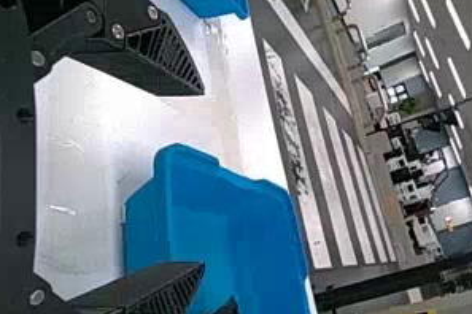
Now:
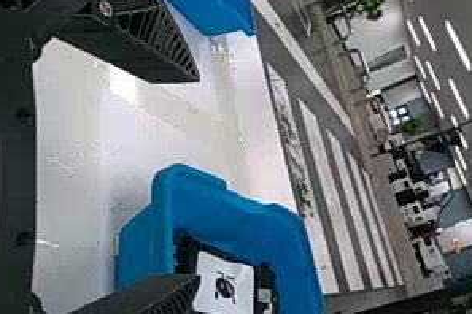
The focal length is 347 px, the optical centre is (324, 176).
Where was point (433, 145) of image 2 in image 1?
[428, 124]
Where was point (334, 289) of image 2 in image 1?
[327, 264]
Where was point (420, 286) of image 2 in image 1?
[412, 262]
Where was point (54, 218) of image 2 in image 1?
[71, 188]
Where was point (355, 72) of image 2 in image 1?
[353, 48]
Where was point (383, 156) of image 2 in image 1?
[379, 134]
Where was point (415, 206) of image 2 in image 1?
[410, 185]
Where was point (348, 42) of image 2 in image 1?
[347, 17]
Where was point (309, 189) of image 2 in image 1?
[303, 166]
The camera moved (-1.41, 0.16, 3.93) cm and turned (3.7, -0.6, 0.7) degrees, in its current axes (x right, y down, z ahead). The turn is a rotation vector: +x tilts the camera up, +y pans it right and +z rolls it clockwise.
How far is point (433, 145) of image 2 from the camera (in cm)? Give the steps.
Same point in image 1: (428, 124)
Lens distortion: small
Without the rotation = (428, 124) rotated by (-3.7, 0.6, -0.7) degrees = (431, 145)
Disparity in x = 431 - 433 = -2 px, too small to triangulate
Depth: about 758.7 cm
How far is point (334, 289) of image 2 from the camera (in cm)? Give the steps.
Same point in image 1: (327, 264)
Lens distortion: small
Without the rotation = (327, 264) rotated by (-3.7, 0.6, -0.7) degrees = (332, 288)
Disparity in x = 332 - 334 = -2 px, too small to triangulate
Depth: about 288.1 cm
